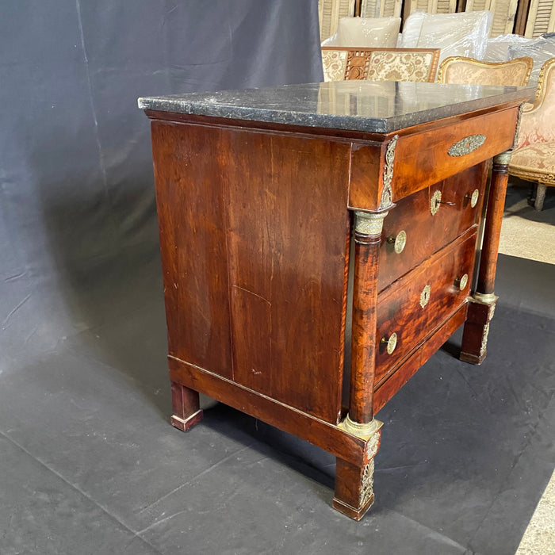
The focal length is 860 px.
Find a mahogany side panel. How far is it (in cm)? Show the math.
Position in the image: (286, 265)
Edge pixels: (279, 136), (298, 407)
Span in the image = sqrt((298 - 279)^2 + (407 - 136)^2) = 272 px
Actual span: about 65.5 cm
Distance = focal length * actual span / span in the image = 860 * 65.5 / 272 = 207.1 cm
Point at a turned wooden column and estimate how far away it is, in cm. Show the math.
Position in the image: (361, 369)
Edge pixels: (357, 519), (369, 212)
Span in the image = sqrt((369 - 357)^2 + (519 - 212)^2) = 307 px
Actual span: about 73.8 cm
Distance = focal length * actual span / span in the image = 860 * 73.8 / 307 = 206.7 cm
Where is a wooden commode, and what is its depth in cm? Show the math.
Position in the image: (326, 249)
Edge pixels: (189, 426), (418, 84)
Span in the image = sqrt((418 - 189)^2 + (426 - 84)^2) = 412 px
Actual span: about 102.4 cm
Distance = focal length * actual span / span in the image = 860 * 102.4 / 412 = 213.7 cm
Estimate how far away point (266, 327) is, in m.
2.178
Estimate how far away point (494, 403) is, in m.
2.646
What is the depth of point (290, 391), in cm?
219.1
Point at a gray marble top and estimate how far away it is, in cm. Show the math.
Position in the image: (342, 103)
Edge pixels: (139, 106), (532, 93)
Span in the image = sqrt((532 - 139)^2 + (106 - 93)^2) = 393 px
Actual span: about 94.0 cm
Distance = focal length * actual span / span in the image = 860 * 94.0 / 393 = 205.7 cm
